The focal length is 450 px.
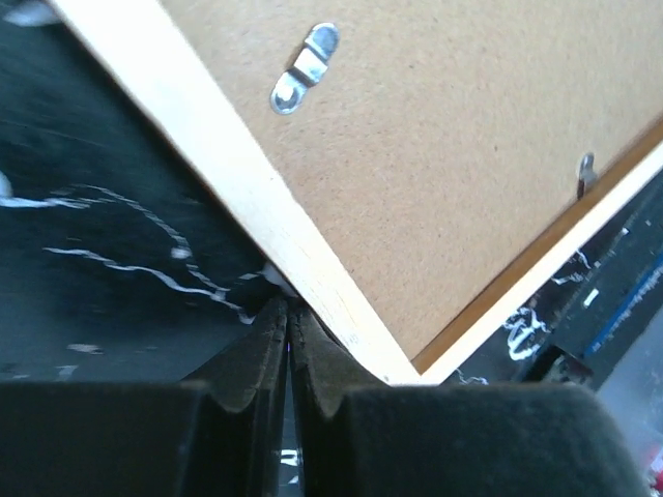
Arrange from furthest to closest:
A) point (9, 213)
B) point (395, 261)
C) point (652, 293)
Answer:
point (652, 293) > point (395, 261) > point (9, 213)

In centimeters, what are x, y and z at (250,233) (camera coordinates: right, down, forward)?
(-2.3, -0.4, 12.3)

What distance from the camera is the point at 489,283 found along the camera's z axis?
7.66 inches

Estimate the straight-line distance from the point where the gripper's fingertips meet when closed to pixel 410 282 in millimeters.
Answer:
49

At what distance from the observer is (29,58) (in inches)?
3.36

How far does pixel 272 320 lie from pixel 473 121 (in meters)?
0.09

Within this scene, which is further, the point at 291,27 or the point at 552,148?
the point at 552,148

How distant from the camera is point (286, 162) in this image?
12.2 centimetres

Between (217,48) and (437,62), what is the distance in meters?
0.07

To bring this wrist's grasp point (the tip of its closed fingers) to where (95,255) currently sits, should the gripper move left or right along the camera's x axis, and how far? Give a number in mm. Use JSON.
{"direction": "left", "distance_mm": 45}

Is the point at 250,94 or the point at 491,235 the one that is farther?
the point at 491,235

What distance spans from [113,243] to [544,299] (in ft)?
0.72

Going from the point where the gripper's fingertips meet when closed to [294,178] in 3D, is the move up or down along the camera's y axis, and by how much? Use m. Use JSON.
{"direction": "up", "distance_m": 0.039}

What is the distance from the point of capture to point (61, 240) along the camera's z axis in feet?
0.34

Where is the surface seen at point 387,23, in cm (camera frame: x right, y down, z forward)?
(1.5, -6.0, 12.0)

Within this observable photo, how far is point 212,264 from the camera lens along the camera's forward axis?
5.07 inches

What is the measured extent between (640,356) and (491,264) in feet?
0.91

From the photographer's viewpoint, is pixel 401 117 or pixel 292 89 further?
pixel 401 117

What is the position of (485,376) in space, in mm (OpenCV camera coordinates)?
(83, 69, 249)

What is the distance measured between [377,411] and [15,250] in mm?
102

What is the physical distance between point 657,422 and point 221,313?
22.61 inches

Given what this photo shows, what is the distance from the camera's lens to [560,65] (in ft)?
0.52

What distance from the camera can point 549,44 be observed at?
153 millimetres

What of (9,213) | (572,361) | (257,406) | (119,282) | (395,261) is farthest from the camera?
(572,361)

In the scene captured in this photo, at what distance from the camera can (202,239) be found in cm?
12.4

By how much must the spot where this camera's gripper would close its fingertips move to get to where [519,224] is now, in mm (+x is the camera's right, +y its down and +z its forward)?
(90, -29, 38)

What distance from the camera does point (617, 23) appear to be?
0.550 feet
